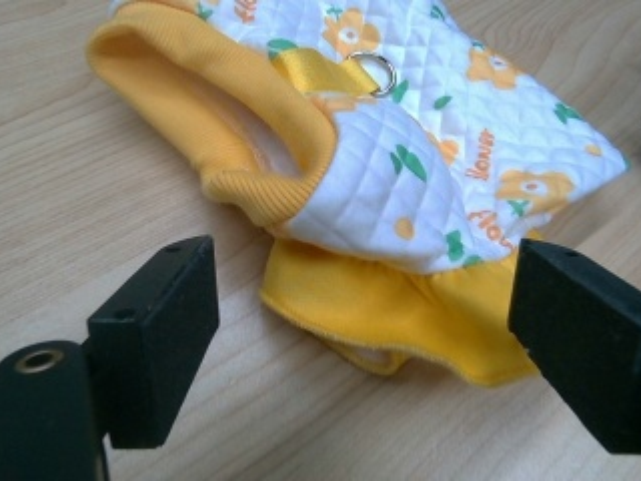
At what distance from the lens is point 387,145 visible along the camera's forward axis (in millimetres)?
133

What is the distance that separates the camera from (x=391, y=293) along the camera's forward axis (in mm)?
136

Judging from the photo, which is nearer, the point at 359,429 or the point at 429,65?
the point at 359,429

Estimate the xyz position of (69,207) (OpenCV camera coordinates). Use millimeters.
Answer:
(-90, -12, 155)

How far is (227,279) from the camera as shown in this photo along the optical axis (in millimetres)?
149

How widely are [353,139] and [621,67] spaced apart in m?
0.230

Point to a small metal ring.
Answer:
(379, 69)

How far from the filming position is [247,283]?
5.87 inches

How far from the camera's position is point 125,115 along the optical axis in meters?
0.182

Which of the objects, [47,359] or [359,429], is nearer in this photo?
[47,359]

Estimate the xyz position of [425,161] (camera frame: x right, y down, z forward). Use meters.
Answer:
(0.034, -0.025, 0.140)

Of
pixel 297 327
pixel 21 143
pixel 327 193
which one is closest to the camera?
pixel 327 193

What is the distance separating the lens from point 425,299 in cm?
13.6

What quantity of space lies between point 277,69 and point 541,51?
181mm

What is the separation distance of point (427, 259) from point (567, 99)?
0.168m

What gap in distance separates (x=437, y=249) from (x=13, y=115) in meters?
0.172

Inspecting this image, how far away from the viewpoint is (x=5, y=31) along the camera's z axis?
198mm

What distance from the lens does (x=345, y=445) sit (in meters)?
0.126
